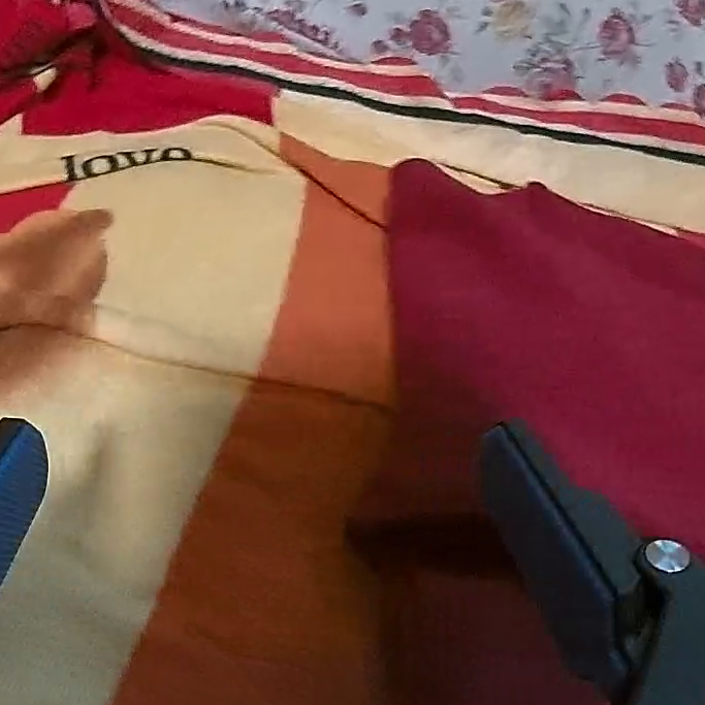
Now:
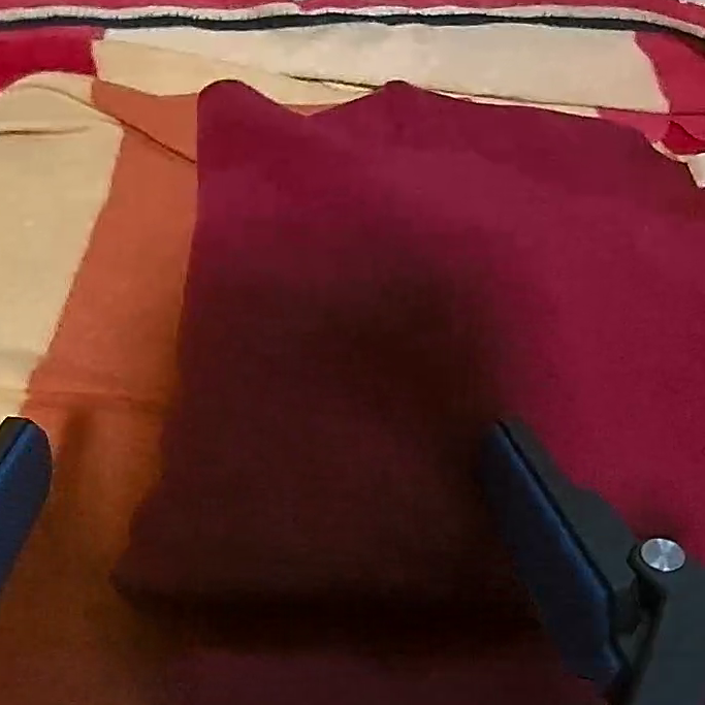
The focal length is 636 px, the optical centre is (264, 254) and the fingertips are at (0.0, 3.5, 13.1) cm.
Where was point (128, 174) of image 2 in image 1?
[315, 219]
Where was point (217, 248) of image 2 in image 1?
[415, 295]
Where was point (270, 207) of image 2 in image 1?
[453, 270]
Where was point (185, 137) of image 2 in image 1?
[364, 198]
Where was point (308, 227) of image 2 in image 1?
[477, 290]
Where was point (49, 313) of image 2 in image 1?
[264, 321]
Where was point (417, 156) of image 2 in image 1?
[551, 246]
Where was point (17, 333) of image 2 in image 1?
[240, 332]
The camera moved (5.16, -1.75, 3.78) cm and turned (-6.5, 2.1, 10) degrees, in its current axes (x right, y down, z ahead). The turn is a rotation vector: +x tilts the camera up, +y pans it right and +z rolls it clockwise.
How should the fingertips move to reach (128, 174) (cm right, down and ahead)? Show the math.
In image 1: (315, 219)
Lens distortion: small
Without the rotation = (315, 219) rotated by (6.5, -2.1, -10) degrees = (279, 140)
Parallax in x = 279 - 128 = 151 px
Pixels from centre = 279 - 264 = 15 px
Depth = (focal length * move right - pixels from centre * move ahead) / parallax = (636 * 5.16 - 15 * 3.78) / 151 = (3281.76 - 56.7) / 151 = 3225.06 / 151 = 21.4 cm
Right of the camera = (x - centre x) * depth / focal length = (128 - 264) * 21.4 / 636 = -4.6 cm
Down from the camera = (y - centre y) * depth / focal length = (174 - 254) * 21.4 / 636 = -2.7 cm
From the fingertips = (right, down, depth) - fingertips = (-4.6, -2.7, 21.4) - (0.0, 3.5, 13.1) = (-4.6, -6.2, 8.3) cm
If I closed now, would that point be between the fingertips? no
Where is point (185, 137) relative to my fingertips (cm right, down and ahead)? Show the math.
In image 1: (364, 198)
Lens distortion: small
Without the rotation = (364, 198) rotated by (6.5, -2.1, -10) degrees = (324, 110)
Parallax in x = 324 - 185 = 139 px
Pixels from centre = 324 - 264 = 60 px
Depth = (focal length * move right - pixels from centre * move ahead) / parallax = (636 * 5.16 - 60 * 3.78) / 139 = (3281.76 - 226.8) / 139 = 3054.96 / 139 = 22.0 cm
Right of the camera = (x - centre x) * depth / focal length = (185 - 264) * 22.0 / 636 = -2.7 cm
Down from the camera = (y - centre y) * depth / focal length = (137 - 254) * 22.0 / 636 = -4.0 cm
From the fingertips = (right, down, depth) - fingertips = (-2.7, -4.0, 22.0) - (0.0, 3.5, 13.1) = (-2.7, -7.5, 8.9) cm
If I closed now, would that point be between the fingertips? no
